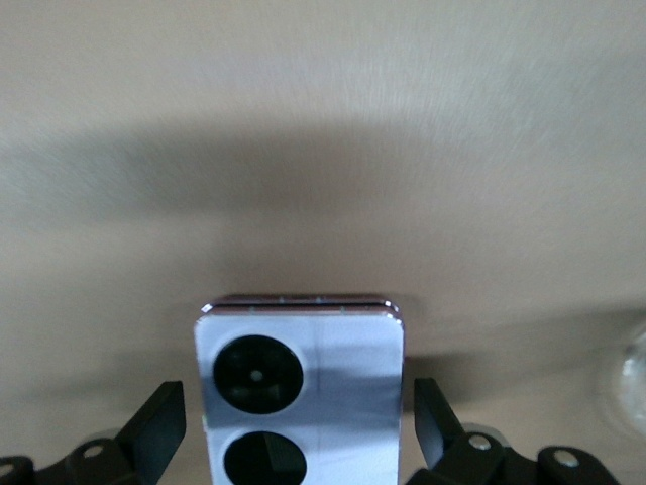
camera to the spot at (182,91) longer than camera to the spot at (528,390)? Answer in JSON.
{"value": false}
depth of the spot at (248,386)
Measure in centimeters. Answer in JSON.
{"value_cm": 14.6}
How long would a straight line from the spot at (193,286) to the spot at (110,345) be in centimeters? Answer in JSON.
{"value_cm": 4.4}
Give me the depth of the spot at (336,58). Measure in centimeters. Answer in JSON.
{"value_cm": 12.8}
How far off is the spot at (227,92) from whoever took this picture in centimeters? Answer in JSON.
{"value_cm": 13.1}
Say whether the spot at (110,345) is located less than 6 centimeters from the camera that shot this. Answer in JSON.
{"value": false}
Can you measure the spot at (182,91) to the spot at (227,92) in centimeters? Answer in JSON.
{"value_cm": 1.5}
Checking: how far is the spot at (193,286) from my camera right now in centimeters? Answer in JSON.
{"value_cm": 15.0}
